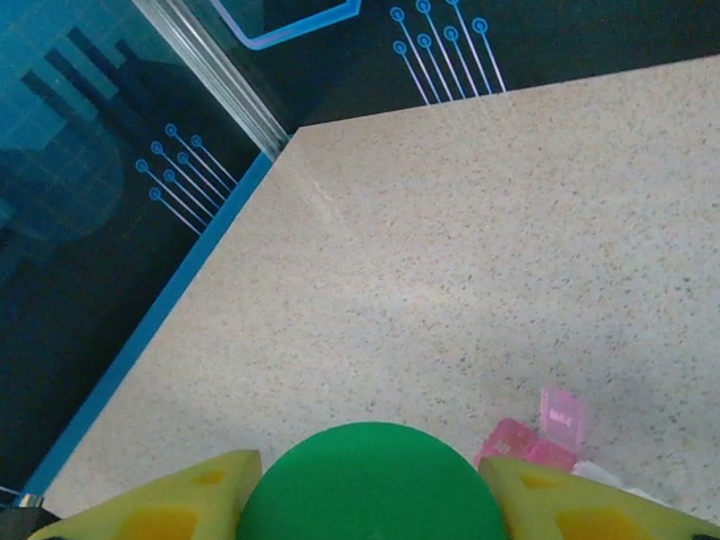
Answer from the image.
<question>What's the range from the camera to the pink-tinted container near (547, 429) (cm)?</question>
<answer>About 31.7 centimeters from the camera.</answer>
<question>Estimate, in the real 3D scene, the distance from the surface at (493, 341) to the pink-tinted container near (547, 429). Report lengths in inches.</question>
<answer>About 4.1 inches, straight-line.</answer>
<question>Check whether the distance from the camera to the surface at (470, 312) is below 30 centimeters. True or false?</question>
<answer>False</answer>
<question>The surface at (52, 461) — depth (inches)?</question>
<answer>The surface at (52, 461) sits about 26.2 inches away.</answer>
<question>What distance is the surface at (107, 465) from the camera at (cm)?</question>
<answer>Roughly 57.9 centimeters from the viewpoint.</answer>
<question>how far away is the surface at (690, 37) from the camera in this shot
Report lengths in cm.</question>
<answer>Somewhere near 47.3 centimeters.</answer>
